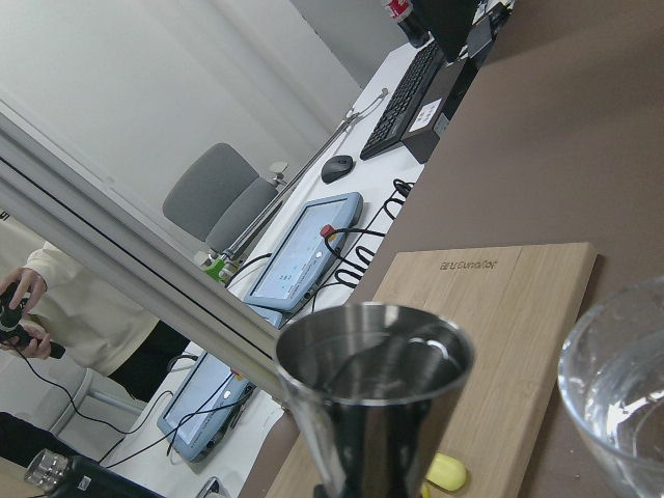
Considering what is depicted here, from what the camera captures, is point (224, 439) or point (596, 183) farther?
point (224, 439)

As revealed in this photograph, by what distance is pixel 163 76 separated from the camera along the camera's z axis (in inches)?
94.62

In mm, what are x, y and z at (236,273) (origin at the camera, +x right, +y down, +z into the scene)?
(-254, 57, 1271)

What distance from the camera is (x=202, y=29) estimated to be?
2323 mm

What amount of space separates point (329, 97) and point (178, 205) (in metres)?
0.94

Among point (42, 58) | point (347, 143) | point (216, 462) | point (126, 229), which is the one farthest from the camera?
point (42, 58)

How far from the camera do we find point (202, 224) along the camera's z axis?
221.5 centimetres

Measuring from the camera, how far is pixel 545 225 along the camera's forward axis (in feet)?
1.59

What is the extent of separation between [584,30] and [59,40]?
87.66 inches

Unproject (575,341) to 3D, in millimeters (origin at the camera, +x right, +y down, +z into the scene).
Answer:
(81, 30, 160)

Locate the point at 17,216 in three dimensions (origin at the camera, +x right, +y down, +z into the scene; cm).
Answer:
(-27.2, -3.1, 41.4)

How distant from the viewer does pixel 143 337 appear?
1.35 metres

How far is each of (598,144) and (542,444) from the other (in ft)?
1.06

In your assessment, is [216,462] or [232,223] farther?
[232,223]

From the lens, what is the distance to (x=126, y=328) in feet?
4.37

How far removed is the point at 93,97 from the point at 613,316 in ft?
8.20

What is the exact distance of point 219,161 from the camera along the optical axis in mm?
2209

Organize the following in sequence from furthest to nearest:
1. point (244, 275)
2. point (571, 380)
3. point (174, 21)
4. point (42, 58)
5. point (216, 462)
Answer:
point (174, 21) > point (42, 58) > point (244, 275) > point (216, 462) > point (571, 380)

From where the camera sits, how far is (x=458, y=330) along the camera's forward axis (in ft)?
0.56

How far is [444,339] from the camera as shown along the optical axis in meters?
0.18

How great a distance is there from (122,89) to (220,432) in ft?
6.55

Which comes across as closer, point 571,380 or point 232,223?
point 571,380

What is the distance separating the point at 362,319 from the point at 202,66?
262.1 cm
